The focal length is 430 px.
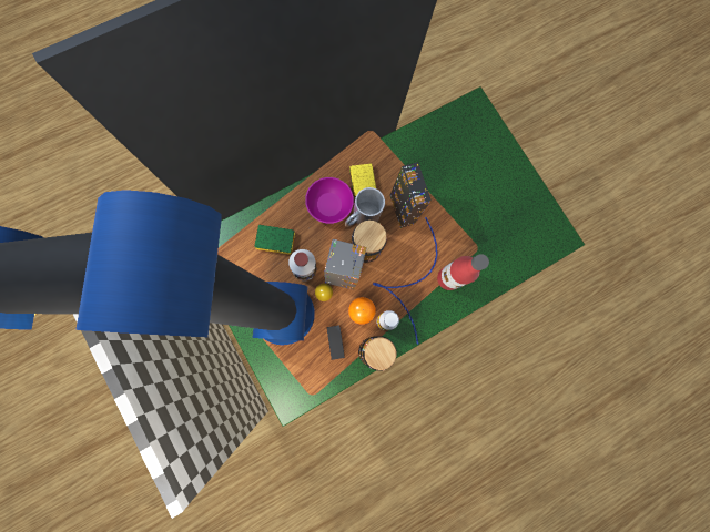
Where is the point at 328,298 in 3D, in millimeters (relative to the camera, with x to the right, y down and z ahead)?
(-61, 77, 1019)

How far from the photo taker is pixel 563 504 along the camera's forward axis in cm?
182.4

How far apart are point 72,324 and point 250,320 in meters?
1.59

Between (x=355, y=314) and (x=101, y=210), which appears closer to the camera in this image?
(x=101, y=210)

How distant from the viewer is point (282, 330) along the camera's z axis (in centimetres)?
88.8

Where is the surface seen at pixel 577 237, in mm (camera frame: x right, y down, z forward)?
(571, -73, 1114)

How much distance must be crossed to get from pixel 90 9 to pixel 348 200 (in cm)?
193.0

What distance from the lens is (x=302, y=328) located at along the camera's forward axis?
0.93m

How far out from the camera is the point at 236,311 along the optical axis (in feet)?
1.82

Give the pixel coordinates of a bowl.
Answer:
(328, 200)

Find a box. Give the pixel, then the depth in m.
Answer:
(409, 195), 0.922 m

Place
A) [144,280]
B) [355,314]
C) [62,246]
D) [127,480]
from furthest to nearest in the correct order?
[127,480], [355,314], [62,246], [144,280]

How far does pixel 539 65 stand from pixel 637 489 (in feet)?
6.57

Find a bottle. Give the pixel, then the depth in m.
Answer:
(462, 272), 0.912 m

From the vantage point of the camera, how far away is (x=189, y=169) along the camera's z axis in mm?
1286

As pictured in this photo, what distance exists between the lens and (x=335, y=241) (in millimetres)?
884

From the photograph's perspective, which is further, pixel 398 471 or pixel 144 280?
pixel 398 471

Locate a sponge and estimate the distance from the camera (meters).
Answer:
(362, 177), 1.080 meters

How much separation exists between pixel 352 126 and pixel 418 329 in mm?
902

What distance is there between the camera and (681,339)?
6.485 ft

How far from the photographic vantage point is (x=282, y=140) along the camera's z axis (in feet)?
4.69
